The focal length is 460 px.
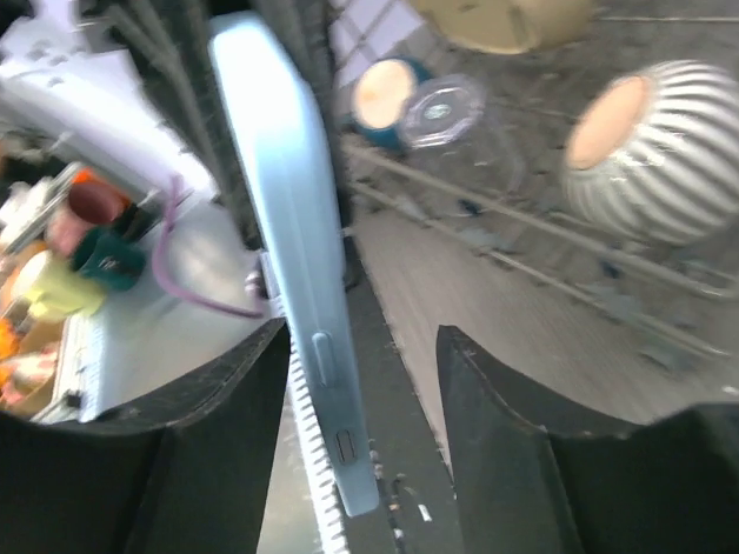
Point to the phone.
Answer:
[292,232]

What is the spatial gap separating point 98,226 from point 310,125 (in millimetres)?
816

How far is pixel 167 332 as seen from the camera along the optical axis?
2.168ft

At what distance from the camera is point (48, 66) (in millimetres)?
385

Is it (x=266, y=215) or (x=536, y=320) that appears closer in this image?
(x=266, y=215)

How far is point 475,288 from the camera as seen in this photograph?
1.358 feet

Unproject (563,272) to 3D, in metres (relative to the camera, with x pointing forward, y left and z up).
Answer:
(0.370, -0.156, 0.004)

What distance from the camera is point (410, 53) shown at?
0.630m

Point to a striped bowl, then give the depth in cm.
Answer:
(663,149), 23.1 cm

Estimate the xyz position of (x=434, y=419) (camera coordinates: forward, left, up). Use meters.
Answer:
(0.381, -0.054, -0.118)

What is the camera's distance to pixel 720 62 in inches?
14.81

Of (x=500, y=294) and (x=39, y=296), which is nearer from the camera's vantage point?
(x=500, y=294)

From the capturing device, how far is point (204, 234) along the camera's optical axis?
72.8 centimetres

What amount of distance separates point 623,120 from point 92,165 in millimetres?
768

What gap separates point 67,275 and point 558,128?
75.3 cm

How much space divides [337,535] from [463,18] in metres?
0.473

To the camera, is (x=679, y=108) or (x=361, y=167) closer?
(x=679, y=108)

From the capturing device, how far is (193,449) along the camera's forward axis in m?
0.071

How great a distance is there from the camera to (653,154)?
23.4 cm
